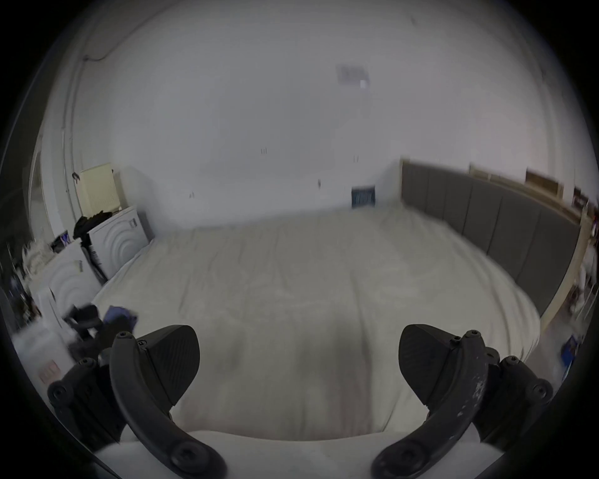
* **pixel (253, 189) z-depth (millimetres):** 1197
* **measured depth of pixel (148, 190) (millimetres):** 1173
* **pixel (376, 355) compared to pixel (259, 348), nearer:** pixel (376, 355)
